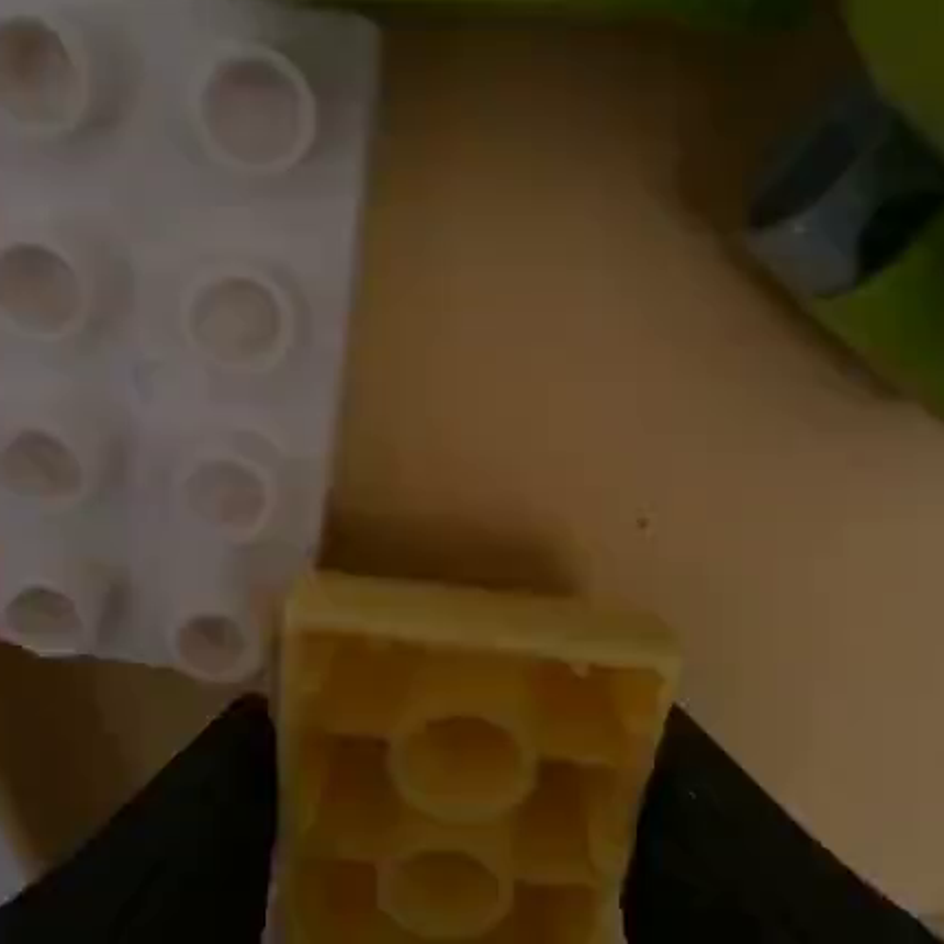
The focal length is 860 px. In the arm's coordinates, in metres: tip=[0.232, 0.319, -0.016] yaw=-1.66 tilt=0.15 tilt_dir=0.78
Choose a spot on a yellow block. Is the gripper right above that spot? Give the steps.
Yellow block: pixel (468, 762)
Where the gripper would land: (449, 736)
Offset right in the image ≈ 0.004 m
Offset up in the image ≈ 0.015 m, after correcting for the viewing angle (in raw pixels, the point is below the landing spot)
Image right, in the arm's axes = (cos(yaw), sin(yaw)) = (cos(-1.66), sin(-1.66)) = (-0.089, -0.996)
Image up, in the arm's axes = (-sin(yaw), cos(yaw)) = (0.996, -0.089)
Move = offset right * image right + offset up * image up = 0.004 * (-0.089, -0.996) + 0.015 * (0.996, -0.089) = (0.015, -0.005) m
New position = tip + move = (0.232, 0.319) + (0.015, -0.005) = (0.247, 0.314) m
Length of the move = sqrt(0.015^2 + (-0.005)^2) = 0.016 m
Lined up (within 0.02 m)? 0.016 < 0.02, so yes
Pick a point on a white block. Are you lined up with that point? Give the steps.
White block: pixel (154, 319)
Where the gripper would land: (449, 736)
Offset right in the image ≈ -0.025 m
Offset up in the image ≈ 0.048 m
Image right, in the arm's axes = (cos(yaw), sin(yaw)) = (cos(-1.66), sin(-1.66)) = (-0.089, -0.996)
Image up, in the arm's axes = (-sin(yaw), cos(yaw)) = (0.996, -0.089)
Move = offset right * image right + offset up * image up = -0.025 * (-0.089, -0.996) + 0.048 * (0.996, -0.089) = (0.050, 0.021) m
New position = tip + move = (0.232, 0.319) + (0.050, 0.021) = (0.282, 0.340) m
Length of the move = sqrt(0.050^2 + 0.021^2) = 0.054 m
Lined up (within 0.02 m)? 0.054 >= 0.02, so no
